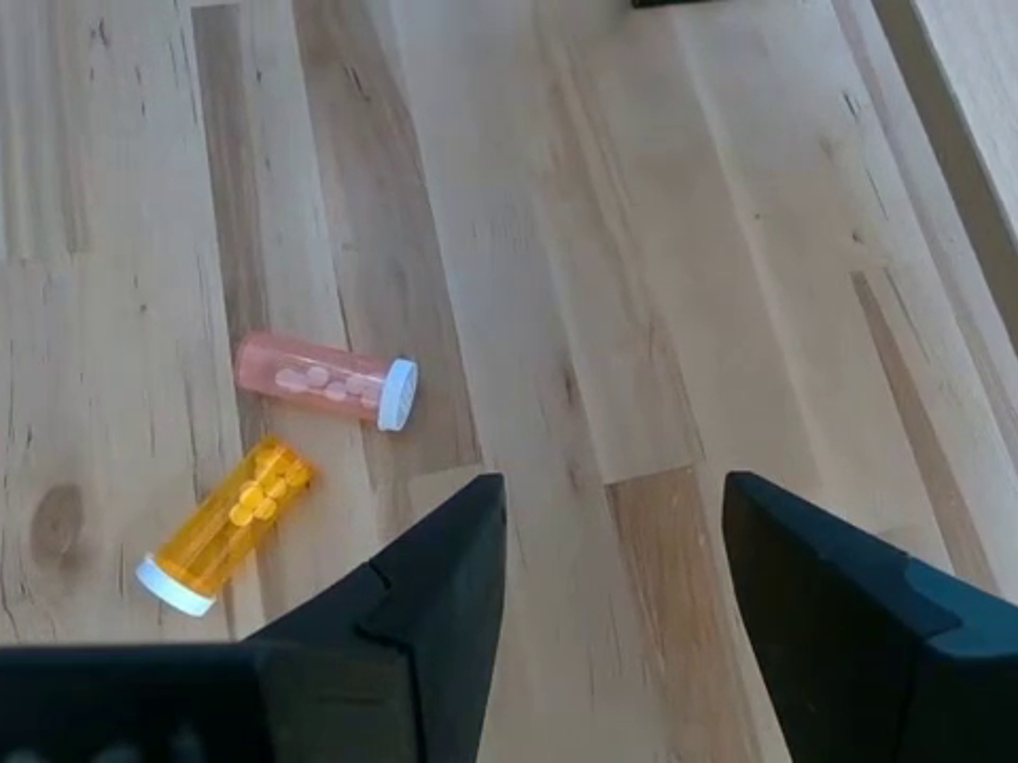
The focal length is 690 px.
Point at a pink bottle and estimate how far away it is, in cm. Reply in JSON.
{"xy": [342, 382], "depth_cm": 25.7}
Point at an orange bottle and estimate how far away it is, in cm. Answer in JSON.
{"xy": [187, 573], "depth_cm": 22.5}
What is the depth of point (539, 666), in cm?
24.9
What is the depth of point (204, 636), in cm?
23.8
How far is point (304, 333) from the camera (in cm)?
27.1
